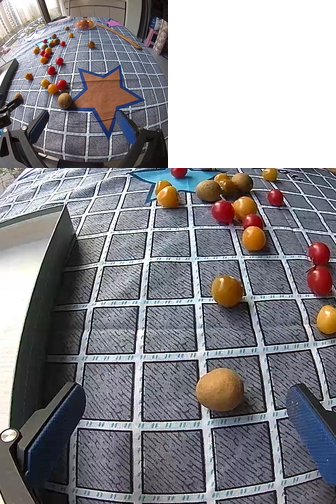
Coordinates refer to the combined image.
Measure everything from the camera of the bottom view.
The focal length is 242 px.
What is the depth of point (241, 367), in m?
0.145
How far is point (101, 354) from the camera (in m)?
0.150
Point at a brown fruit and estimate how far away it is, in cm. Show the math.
Position in the image: (219, 389)
Endpoints: (195, 389), (244, 389)
Size in pixels = 244 − 195 = 49 px
True size ≈ 2.6 cm
Depth = focal length × true size ÷ size in pixels = 242 × 2.6 ÷ 49 = 12.8 cm
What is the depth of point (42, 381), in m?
0.135
